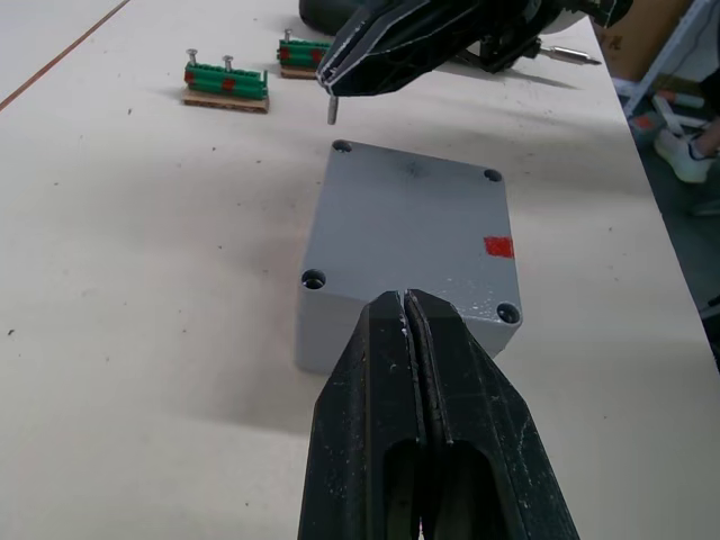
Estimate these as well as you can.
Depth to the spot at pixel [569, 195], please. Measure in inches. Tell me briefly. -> 10.6 inches, roughly.
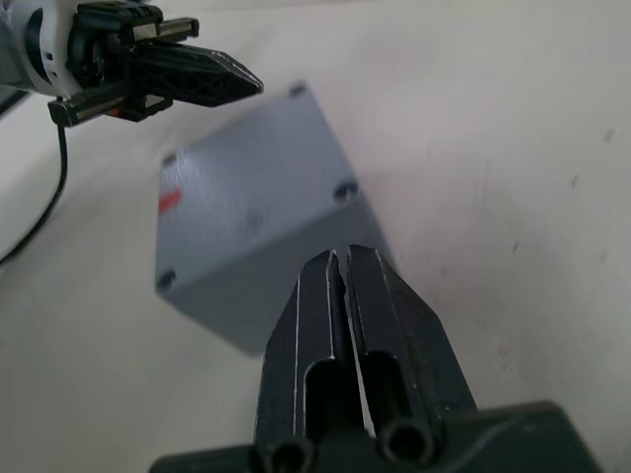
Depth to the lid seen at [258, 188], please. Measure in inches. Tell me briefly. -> 4.5 inches, roughly.
